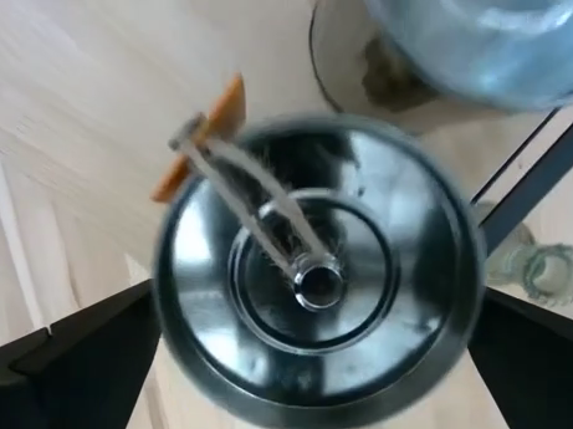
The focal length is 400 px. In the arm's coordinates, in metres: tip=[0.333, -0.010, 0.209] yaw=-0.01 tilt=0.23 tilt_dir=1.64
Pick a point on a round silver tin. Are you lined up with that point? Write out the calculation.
Round silver tin: at (320, 280)
Spot straight below the gripper: (309, 298)
Error right in the image ≈ 0.001 m
Error up in the image ≈ 0.012 m
Image right, in the arm's axes = (cos(yaw), sin(yaw)) = (cos(-0.01), sin(-0.01)) = (1.000, -0.010)
Image up, in the arm's axes = (-sin(yaw), cos(yaw)) = (0.010, 1.000)
Move = error right × image right + error up × image up = 0.001 × (1.000, -0.010) + 0.012 × (0.010, 1.000) = (0.001, 0.012) m
New position = tip + move = (0.333, -0.010) + (0.001, 0.012) = (0.334, 0.002) m
Distance to move = √(0.001² + 0.012²) = 0.012 m
Lined up (within 0.02 m)? 0.012 < 0.02, so yes
